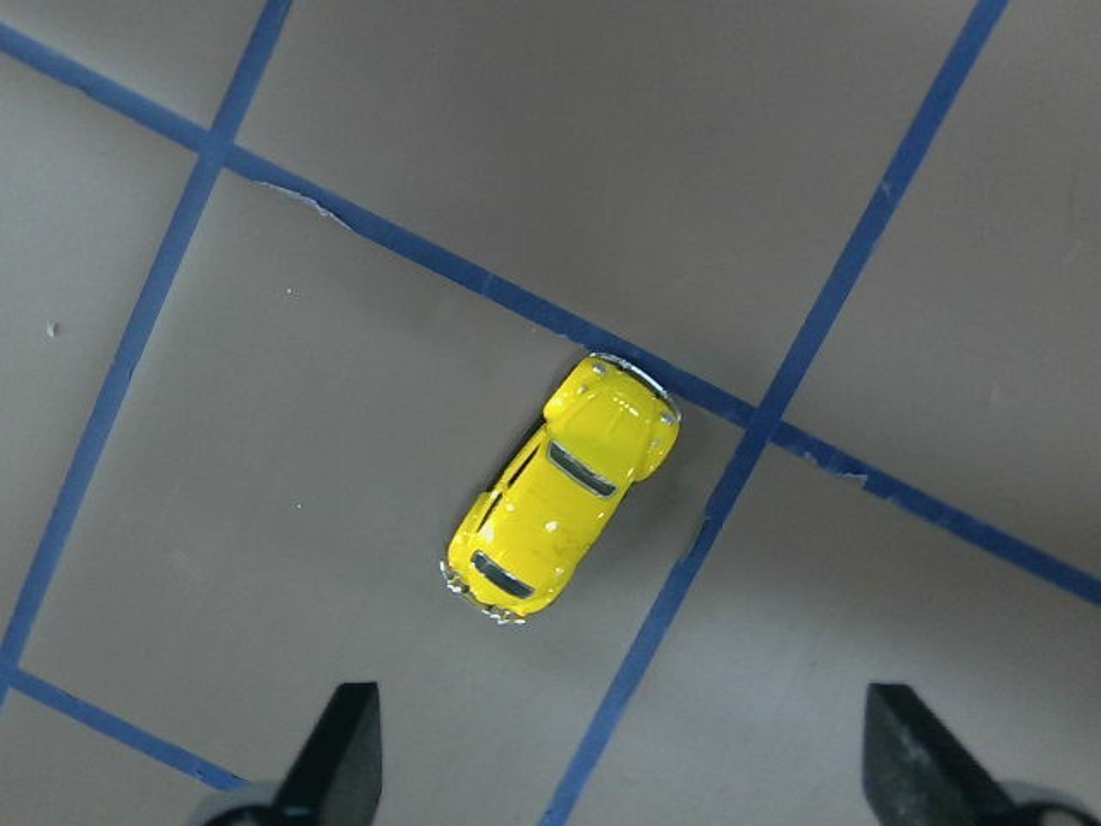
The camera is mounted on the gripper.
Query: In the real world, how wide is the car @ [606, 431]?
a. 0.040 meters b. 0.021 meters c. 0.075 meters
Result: a
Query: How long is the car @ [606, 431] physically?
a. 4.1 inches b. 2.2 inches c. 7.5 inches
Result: a
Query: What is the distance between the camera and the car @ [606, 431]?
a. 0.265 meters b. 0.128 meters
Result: a
